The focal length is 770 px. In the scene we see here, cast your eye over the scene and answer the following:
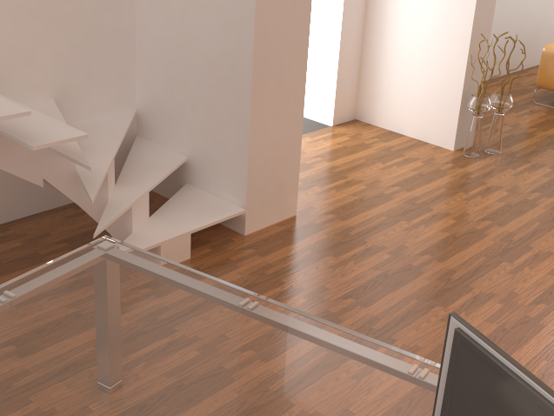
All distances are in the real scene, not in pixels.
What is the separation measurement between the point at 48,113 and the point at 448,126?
3.56 m

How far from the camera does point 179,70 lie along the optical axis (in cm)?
506

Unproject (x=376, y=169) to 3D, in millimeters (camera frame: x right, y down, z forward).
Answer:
(813, -317, 6280)

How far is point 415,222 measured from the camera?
5377 mm

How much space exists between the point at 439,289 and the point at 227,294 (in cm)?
199

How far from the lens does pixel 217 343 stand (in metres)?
2.62

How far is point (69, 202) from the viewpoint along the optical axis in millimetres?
5341

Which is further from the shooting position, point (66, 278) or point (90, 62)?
point (90, 62)

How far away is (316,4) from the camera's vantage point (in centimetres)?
700

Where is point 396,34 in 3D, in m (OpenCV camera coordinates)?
(1.08, -1.57, 6.90)

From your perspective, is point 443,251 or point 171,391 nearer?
point 171,391

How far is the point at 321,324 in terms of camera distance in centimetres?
276

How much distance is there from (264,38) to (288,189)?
1.10 metres

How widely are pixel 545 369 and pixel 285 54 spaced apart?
2.38 m

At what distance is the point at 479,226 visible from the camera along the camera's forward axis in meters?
5.37

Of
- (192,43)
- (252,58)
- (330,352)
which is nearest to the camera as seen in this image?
(330,352)

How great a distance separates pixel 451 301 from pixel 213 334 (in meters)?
2.13

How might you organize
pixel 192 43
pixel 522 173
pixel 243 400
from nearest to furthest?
pixel 243 400 → pixel 192 43 → pixel 522 173

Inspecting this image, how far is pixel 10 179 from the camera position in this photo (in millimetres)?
4953

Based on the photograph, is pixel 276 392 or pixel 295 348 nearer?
pixel 276 392

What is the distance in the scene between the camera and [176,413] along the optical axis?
2.29 metres

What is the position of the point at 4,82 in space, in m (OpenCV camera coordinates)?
(-1.62, -0.75, 4.71)

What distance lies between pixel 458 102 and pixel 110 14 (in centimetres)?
311
